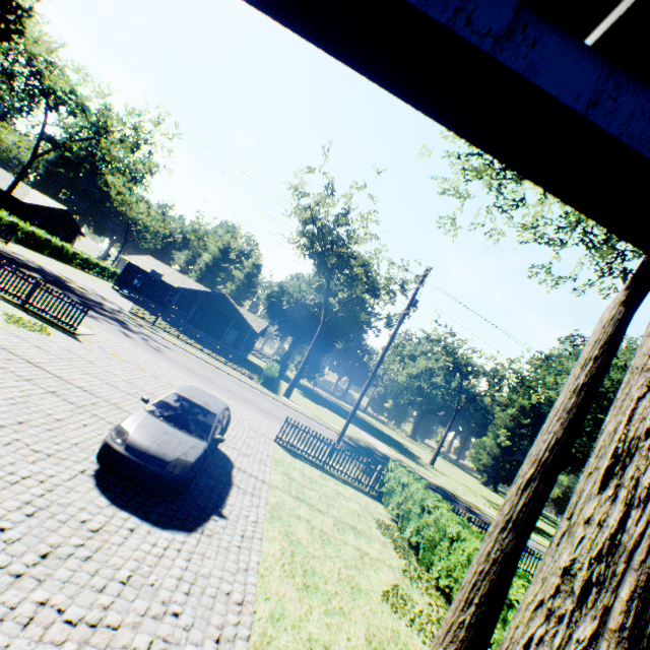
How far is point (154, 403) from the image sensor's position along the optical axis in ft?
25.2

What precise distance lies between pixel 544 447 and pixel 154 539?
283 inches

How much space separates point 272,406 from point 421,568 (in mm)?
15005

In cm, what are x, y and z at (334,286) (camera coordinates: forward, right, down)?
(5572, 165, -653)

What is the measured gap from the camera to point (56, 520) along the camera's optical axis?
475 cm

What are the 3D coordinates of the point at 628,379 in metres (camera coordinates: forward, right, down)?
(2.18, 2.04, 0.37)

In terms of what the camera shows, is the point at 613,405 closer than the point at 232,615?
Yes

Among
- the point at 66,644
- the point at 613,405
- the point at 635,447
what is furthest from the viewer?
the point at 66,644

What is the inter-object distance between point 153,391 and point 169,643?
9978mm

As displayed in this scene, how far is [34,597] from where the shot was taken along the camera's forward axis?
3643mm

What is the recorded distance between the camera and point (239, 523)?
7160 millimetres

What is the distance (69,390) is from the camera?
29.3 feet

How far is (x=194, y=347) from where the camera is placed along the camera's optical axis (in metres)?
31.5

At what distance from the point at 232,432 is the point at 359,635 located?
8.45m

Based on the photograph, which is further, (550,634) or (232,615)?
(232,615)

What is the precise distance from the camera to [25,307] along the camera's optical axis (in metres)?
14.2

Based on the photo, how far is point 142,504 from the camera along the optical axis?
6.09m

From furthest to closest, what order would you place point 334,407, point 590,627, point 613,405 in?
point 334,407
point 613,405
point 590,627

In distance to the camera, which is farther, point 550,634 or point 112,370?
point 112,370

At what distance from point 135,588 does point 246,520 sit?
3258 mm

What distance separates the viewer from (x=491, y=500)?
4450cm

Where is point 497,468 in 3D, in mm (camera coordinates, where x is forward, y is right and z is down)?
(64500, 34165, 28521)

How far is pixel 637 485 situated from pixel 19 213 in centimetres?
5851
